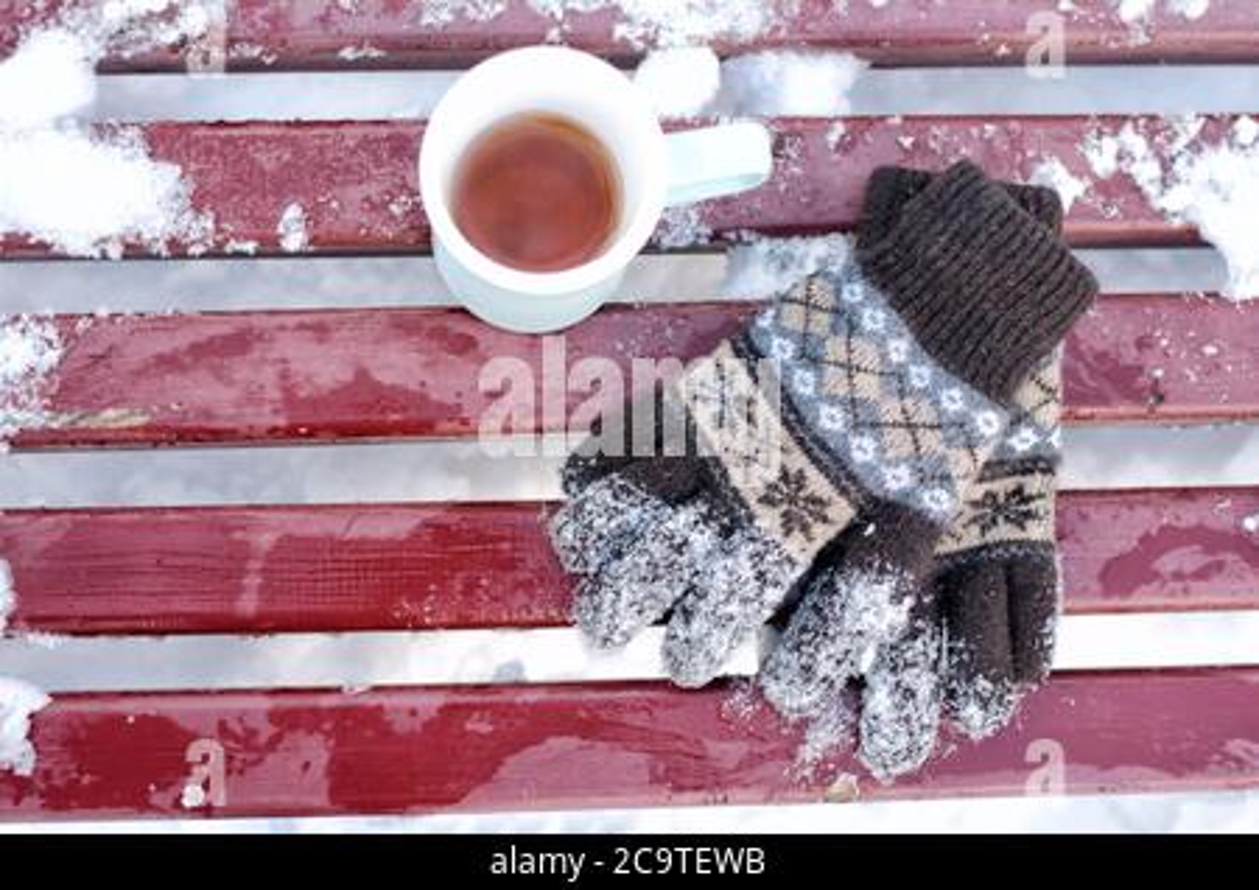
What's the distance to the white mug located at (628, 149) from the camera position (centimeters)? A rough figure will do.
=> 79 centimeters
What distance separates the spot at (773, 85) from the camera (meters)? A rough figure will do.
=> 0.89 meters
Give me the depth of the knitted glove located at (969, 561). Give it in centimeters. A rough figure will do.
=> 82 centimeters
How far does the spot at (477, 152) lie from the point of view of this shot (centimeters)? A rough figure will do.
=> 81 centimeters
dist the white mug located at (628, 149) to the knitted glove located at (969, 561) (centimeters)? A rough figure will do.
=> 18 centimeters
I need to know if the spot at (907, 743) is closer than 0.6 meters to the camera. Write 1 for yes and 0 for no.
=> 0
